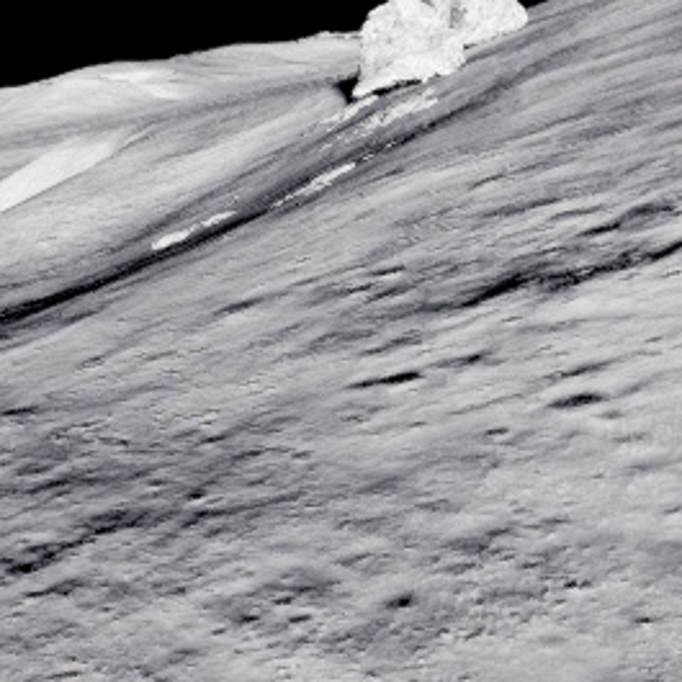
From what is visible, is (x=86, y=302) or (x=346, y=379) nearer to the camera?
(x=346, y=379)

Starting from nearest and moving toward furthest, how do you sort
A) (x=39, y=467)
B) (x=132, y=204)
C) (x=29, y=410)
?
(x=39, y=467) → (x=29, y=410) → (x=132, y=204)

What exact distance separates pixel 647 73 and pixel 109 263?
25912 millimetres

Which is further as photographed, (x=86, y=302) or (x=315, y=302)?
(x=86, y=302)

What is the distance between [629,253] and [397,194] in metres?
10.3

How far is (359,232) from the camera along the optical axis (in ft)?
82.5

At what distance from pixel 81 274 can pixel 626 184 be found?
3013 cm

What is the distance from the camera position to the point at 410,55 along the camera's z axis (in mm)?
55748

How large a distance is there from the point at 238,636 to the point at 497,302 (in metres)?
10.1

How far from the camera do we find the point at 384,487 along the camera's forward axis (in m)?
12.7

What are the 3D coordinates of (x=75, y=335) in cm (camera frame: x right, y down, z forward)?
(-846, -16, 2517)

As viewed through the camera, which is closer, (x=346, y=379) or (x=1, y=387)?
(x=346, y=379)

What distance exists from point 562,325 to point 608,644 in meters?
8.12

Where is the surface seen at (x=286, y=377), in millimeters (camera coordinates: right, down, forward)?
(-1225, 791, 17358)

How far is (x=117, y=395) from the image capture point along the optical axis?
62.5 feet

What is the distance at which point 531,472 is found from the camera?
12.3 meters

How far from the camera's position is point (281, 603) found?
10.6 meters

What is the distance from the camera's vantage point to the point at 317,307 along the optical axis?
816 inches

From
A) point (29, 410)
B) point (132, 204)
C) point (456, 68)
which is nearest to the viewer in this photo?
point (29, 410)

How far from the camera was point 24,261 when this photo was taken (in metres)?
55.5

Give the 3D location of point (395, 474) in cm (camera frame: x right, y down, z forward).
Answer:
(75, 210, 1299)

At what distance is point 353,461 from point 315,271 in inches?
411

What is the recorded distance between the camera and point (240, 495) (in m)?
13.4
